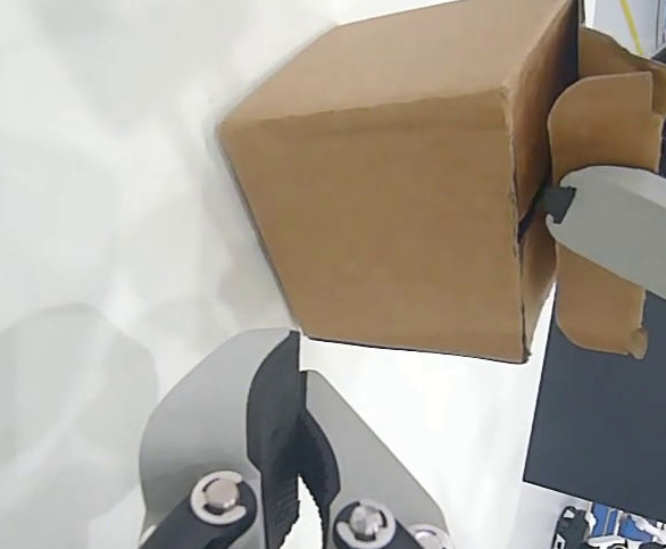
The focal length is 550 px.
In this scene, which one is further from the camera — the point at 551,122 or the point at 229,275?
the point at 229,275

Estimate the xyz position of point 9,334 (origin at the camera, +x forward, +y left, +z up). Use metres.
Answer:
(0.112, 0.070, -0.012)

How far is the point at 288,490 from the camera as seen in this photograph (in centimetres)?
10.5

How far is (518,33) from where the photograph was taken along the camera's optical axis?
0.470 feet

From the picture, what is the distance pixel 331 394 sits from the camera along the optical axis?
4.48 inches

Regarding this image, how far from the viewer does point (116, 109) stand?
13.5 centimetres

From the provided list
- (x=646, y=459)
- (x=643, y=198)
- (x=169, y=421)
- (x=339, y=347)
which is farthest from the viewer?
(x=646, y=459)

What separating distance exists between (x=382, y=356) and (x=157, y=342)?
0.463 ft

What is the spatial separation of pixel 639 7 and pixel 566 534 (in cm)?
485.9

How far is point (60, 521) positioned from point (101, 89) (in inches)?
4.11

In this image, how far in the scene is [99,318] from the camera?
131 mm

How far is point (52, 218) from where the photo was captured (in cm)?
12.1

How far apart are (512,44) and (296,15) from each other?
82mm

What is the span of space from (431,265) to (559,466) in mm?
1100

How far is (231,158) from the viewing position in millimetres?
163

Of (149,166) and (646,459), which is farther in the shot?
(646,459)

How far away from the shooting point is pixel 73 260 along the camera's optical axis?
12.5cm

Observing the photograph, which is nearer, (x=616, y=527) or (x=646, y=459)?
(x=646, y=459)

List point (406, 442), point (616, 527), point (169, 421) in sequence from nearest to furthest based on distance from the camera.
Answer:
point (169, 421)
point (406, 442)
point (616, 527)

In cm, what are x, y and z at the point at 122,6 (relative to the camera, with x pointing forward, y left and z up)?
(13.6, 5.0, 6.3)

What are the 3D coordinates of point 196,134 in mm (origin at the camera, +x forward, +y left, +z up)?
(157, 38, 38)

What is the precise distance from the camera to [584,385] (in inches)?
41.67

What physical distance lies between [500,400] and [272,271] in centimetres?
33.5
